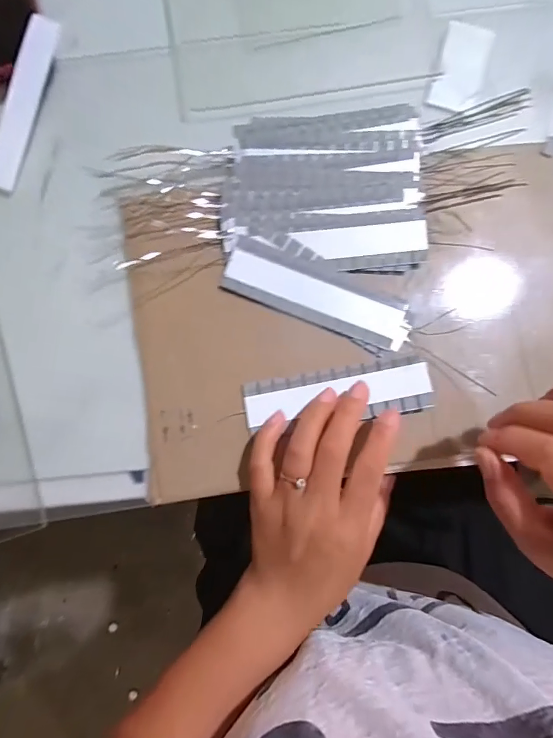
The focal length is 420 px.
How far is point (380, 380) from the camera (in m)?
0.281
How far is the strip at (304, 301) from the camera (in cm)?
29.8
